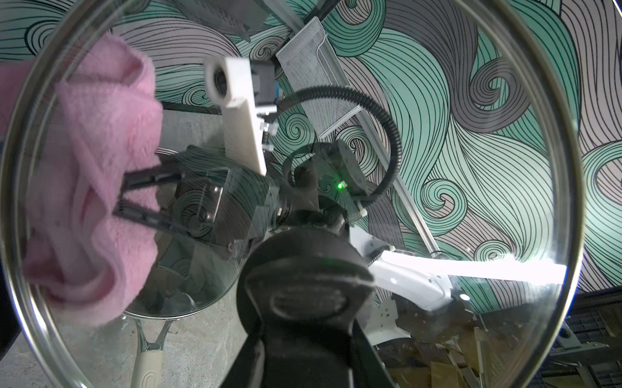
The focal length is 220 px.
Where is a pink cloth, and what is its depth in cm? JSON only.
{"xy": [91, 252], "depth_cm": 13.0}
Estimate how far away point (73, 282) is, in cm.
13.7
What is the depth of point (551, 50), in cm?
48.9
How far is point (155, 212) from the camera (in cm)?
14.0
